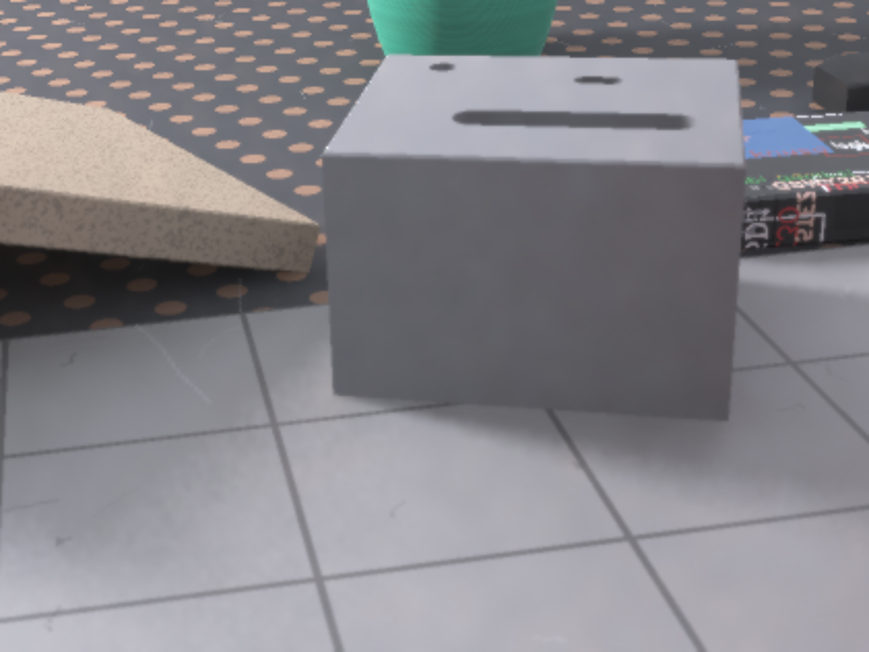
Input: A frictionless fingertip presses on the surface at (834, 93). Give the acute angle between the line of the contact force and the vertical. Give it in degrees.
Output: 90
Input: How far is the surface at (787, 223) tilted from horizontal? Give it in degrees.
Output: 90
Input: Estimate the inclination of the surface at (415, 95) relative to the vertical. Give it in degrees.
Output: 90
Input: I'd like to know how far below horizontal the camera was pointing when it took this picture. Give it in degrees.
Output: 26
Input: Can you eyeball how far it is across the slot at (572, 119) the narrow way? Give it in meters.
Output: 0.008
